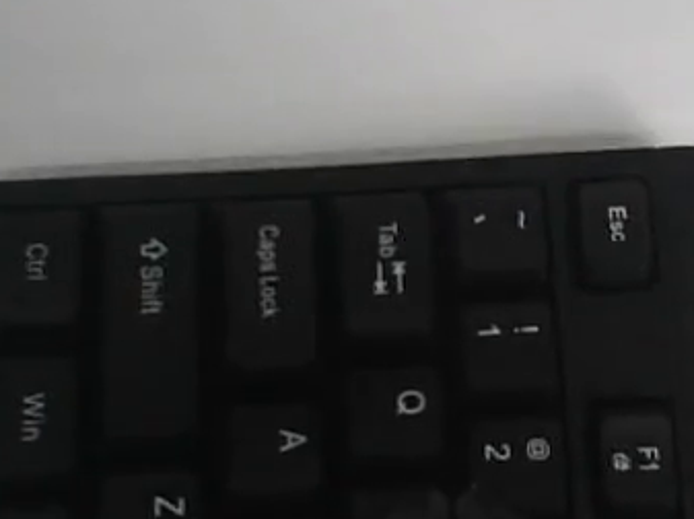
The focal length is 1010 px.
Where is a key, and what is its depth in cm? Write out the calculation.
Position in the image: (147, 363)
Opposite edges: (149, 206), (149, 439)
Apparent size = 439 - 206 = 233 px
Physical size ≈ 3.8 cm
Depth = focal length * physical size / apparent size = 1010 * 3.8 / 233 = 16.5 cm
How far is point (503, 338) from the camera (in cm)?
15.9
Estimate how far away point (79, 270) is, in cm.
16.1
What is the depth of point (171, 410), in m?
0.156
